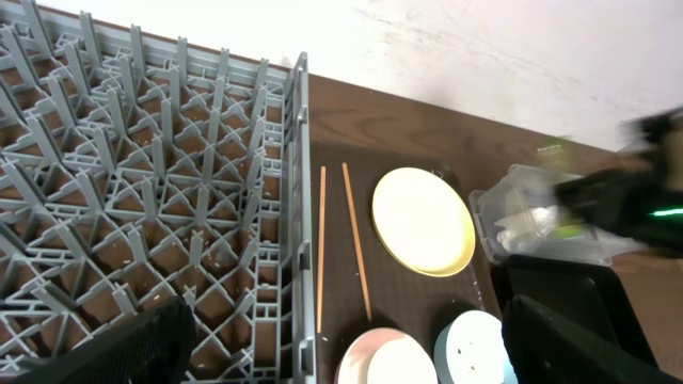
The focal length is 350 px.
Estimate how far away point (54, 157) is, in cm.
37.7
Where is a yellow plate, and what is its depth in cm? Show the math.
Pixel: (421, 213)
Edges: (380, 180), (465, 265)
Apparent size = √((465 - 380)² + (265 - 180)²) = 120 px
Actual size ≈ 18.5 cm
Depth = focal length × actual size / apparent size = 350 × 18.5 / 120 = 54.0 cm
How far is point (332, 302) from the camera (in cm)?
43.8
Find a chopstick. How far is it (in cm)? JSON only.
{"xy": [345, 169], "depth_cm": 54.7}
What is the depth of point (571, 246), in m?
0.56
